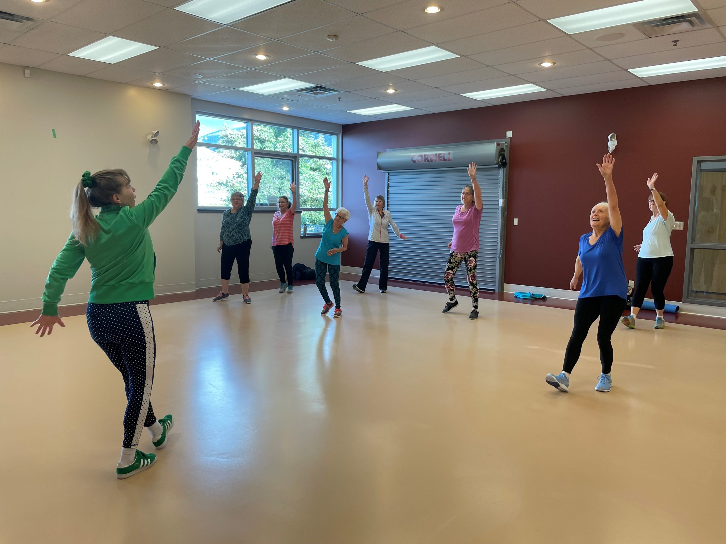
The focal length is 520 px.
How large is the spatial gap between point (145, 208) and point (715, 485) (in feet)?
9.98

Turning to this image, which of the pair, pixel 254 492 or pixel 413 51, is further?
pixel 413 51

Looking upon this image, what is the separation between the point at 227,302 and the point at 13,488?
4.84m

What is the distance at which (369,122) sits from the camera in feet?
33.8

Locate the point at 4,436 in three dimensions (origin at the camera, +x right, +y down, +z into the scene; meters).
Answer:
(-2.05, 0.94, 2.96)

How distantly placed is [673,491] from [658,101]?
6.17m

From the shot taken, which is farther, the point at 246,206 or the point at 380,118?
the point at 380,118

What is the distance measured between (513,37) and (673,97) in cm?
313

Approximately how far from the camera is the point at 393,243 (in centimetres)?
1013

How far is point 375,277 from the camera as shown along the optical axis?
1011 cm

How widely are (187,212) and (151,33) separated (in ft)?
11.1

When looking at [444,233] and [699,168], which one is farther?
[444,233]

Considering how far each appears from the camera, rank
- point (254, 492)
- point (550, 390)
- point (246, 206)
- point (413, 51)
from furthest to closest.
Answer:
point (246, 206) → point (413, 51) → point (550, 390) → point (254, 492)

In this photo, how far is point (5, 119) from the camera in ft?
20.1

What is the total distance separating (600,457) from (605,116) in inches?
239

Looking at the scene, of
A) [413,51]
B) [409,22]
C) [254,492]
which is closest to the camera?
[254,492]

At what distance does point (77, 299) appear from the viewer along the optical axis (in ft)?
23.1

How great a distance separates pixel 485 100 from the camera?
8.12m

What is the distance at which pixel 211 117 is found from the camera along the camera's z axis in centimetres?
862

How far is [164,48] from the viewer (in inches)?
219

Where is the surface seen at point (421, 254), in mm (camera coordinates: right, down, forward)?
(1096, -333, 9719)

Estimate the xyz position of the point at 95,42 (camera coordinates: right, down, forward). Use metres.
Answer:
(-2.83, -2.42, 5.46)

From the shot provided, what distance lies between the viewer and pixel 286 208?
307 inches
